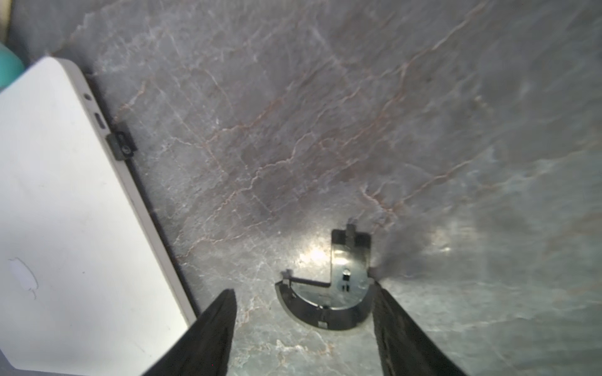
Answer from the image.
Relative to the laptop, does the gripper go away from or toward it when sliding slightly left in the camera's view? toward
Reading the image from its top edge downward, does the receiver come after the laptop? no
